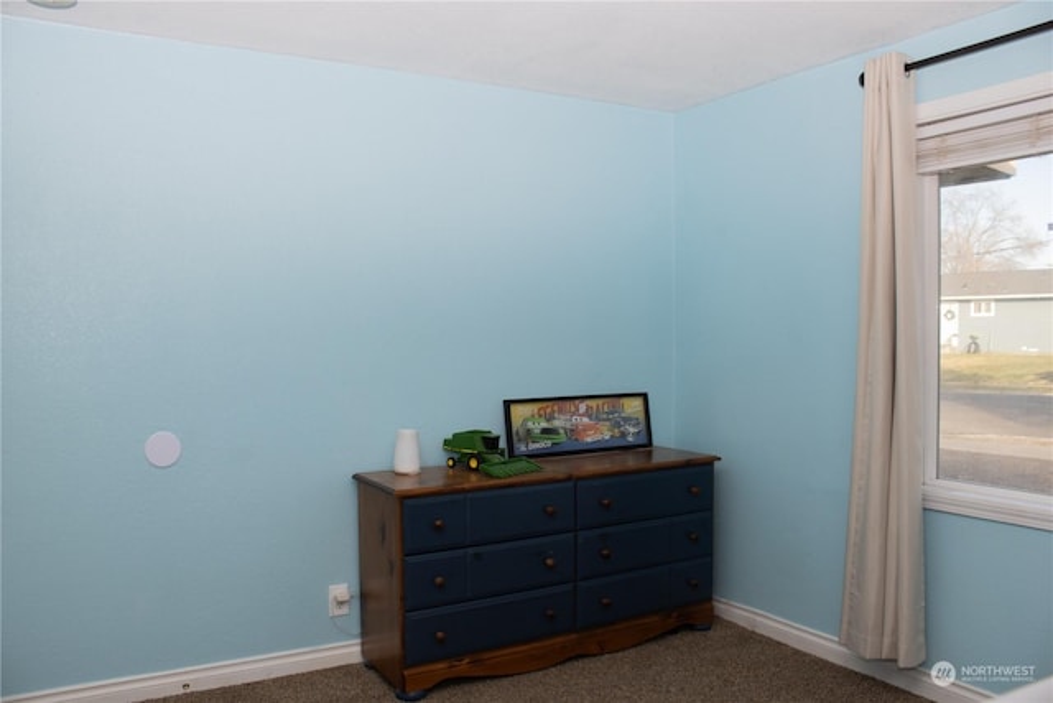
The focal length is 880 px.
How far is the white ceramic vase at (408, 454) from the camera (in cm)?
337.5
